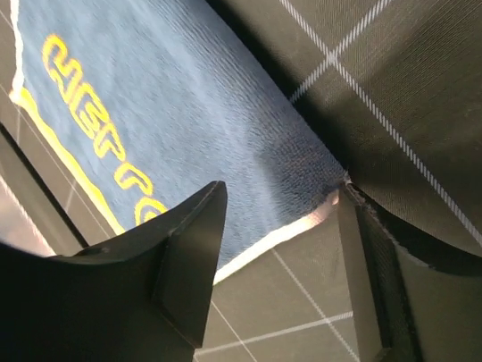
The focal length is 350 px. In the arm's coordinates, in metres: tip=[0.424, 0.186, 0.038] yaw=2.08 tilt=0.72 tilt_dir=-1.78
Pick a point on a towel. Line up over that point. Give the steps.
Towel: at (161, 85)
Spot straight below the gripper: (292, 180)
Error right in the image ≈ -0.089 m
Error up in the image ≈ 0.030 m
Image right, in the arm's axes = (cos(yaw), sin(yaw)) = (cos(2.08), sin(2.08)) = (-0.487, 0.873)
Image up, in the arm's axes = (-sin(yaw), cos(yaw)) = (-0.873, -0.487)
Move = error right × image right + error up × image up = -0.089 × (-0.487, 0.873) + 0.030 × (-0.873, -0.487) = (0.017, -0.092) m
Goal = tip + move = (0.424, 0.186) + (0.017, -0.092) = (0.441, 0.094) m
Distance to move = √(0.017² + (-0.092)²) = 0.094 m
Lined up to begin with (within 0.02 m)? 0.094 ≥ 0.02, so no
